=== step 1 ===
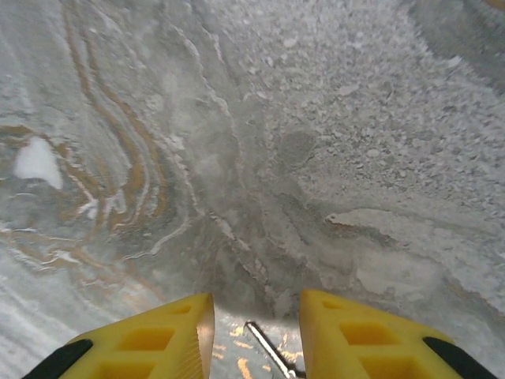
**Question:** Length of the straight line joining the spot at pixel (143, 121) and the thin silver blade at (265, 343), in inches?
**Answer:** They're about 3.5in apart.

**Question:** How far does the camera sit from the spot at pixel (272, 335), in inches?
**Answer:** Maybe 4.2in.

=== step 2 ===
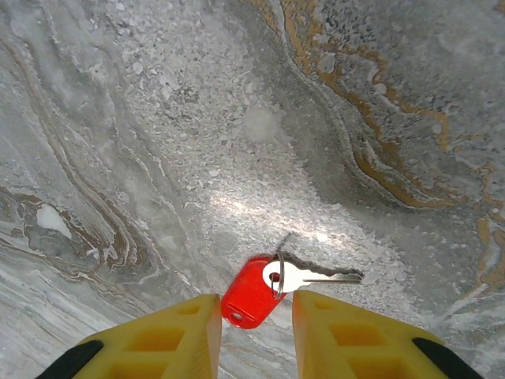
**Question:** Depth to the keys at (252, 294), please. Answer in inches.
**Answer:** I'd estimate 5.1in.

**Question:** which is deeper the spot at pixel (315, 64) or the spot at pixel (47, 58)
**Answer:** The spot at pixel (47, 58) is further.

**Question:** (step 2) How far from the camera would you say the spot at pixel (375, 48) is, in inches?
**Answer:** Roughly 3.4in from the viewpoint.

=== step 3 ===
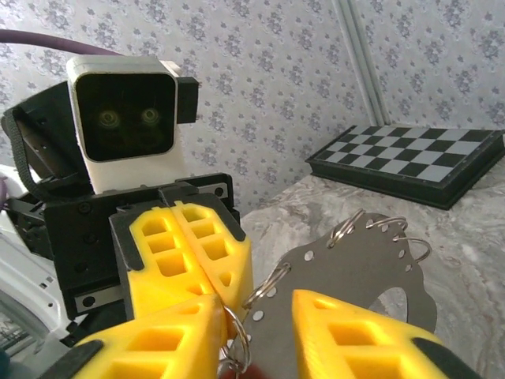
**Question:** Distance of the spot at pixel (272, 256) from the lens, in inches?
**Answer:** It's roughly 23.2in from the lens.

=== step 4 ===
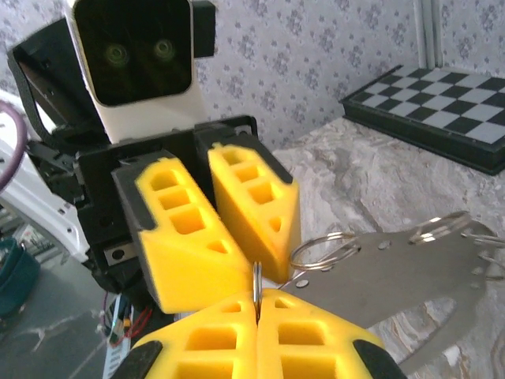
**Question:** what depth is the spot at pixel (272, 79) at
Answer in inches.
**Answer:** The camera is 27.7in from the spot at pixel (272, 79).

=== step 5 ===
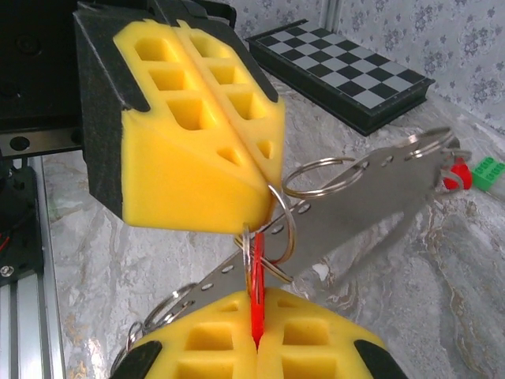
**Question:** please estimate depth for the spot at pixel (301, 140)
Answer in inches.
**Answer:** Looks like 20.7in.

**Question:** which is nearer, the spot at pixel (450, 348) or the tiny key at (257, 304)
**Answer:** The tiny key at (257, 304) is the nearer one.

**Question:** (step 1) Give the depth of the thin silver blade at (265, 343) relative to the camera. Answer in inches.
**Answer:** About 4.2in.

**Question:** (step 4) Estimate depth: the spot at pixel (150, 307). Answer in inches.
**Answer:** Maybe 19.3in.

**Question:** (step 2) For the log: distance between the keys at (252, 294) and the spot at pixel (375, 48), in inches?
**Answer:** Around 4.0in, point to point.

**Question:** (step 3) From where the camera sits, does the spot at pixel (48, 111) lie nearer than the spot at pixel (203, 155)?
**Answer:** yes

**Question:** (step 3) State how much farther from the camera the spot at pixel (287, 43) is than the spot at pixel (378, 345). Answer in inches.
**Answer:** 26.6in.

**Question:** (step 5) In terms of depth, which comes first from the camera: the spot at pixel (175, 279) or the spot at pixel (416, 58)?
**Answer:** Going with the spot at pixel (175, 279).

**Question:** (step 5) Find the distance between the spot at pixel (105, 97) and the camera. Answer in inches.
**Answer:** 2.9in from the camera.

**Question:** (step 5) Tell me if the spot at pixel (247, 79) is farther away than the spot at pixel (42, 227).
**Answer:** no

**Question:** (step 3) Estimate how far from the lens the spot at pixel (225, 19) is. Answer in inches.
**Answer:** About 26.9in from the camera.

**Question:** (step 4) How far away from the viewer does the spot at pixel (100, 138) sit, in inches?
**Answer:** Estimated at 7.9in.

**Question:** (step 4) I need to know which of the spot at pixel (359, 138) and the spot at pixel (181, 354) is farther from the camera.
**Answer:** The spot at pixel (359, 138).

